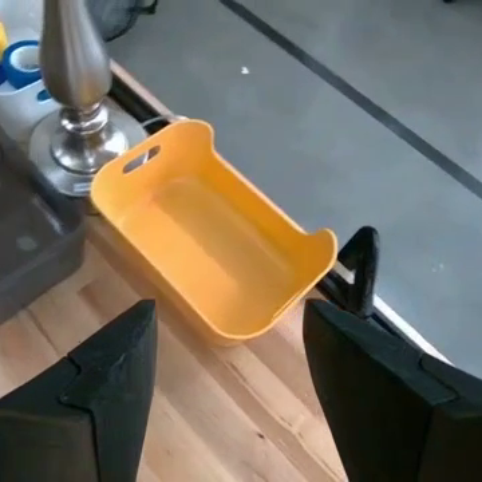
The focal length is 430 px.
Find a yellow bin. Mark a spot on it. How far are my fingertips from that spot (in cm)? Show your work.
Where the fingertips would meet: pixel (238, 315), depth: about 10.9 cm
Yellow bin: pixel (236, 263), depth: about 44.6 cm
Ahead = object depth - fingertip depth = 44.6 - 10.9 = 33.7 cm
Right of the fingertips: about 3.0 cm
Down from the fingertips: about 0.4 cm
Straight-line distance = sqrt(ahead^2 + right^2 + down^2) = sqrt(33.7^2 + 3.0^2 + 0.4^2) = 33.8 cm
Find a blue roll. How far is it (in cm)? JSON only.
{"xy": [22, 71], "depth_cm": 47.6}
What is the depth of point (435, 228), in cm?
158.5
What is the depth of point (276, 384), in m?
0.397
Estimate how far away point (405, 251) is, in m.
1.524
